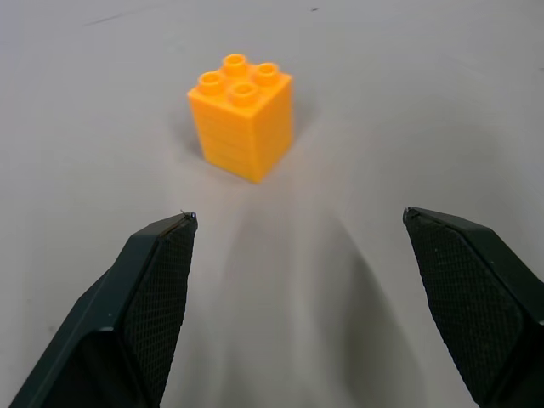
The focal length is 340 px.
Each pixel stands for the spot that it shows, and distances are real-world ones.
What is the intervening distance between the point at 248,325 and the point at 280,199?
5.8 centimetres

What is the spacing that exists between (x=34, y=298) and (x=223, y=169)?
93 millimetres

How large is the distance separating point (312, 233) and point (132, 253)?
3.37 inches

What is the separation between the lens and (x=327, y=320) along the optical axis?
0.117 m

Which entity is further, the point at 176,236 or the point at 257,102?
the point at 257,102

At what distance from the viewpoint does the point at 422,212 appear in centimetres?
9.4

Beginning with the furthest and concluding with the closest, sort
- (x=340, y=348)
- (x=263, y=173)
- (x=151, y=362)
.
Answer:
(x=263, y=173) → (x=340, y=348) → (x=151, y=362)

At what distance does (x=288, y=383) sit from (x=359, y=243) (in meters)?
0.060

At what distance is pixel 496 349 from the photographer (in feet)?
0.199

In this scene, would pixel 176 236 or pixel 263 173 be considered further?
pixel 263 173

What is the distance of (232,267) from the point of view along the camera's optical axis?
0.433ft

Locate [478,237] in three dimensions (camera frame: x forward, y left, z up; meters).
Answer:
(0.071, -0.044, -0.007)

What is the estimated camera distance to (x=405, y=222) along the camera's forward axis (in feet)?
0.333

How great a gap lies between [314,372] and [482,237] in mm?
67

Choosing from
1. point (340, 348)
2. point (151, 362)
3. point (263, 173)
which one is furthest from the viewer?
point (263, 173)

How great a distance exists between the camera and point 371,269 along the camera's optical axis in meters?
0.129

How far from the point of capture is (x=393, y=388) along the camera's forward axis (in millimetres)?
101

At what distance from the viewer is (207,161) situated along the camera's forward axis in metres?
0.164

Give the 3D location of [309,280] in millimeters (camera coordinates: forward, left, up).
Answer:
(128, -14, -28)

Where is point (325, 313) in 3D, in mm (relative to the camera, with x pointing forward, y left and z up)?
(119, -19, -38)

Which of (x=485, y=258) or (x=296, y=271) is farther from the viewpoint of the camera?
(x=296, y=271)

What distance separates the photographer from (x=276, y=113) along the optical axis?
143 mm

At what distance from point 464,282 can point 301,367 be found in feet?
0.202
